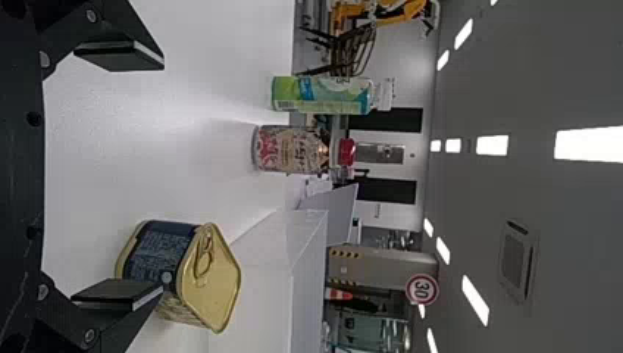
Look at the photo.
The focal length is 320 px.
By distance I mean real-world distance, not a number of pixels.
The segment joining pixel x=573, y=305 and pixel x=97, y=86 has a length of 3.707m.
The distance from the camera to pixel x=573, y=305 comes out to 2.743m.
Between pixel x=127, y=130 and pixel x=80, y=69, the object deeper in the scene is pixel x=127, y=130.
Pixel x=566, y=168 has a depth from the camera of 3.030m.
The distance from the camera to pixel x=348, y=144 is 0.428m.
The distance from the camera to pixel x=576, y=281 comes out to 2.745m.
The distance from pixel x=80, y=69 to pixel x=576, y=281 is 3.677m.
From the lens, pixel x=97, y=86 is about 0.182m away.
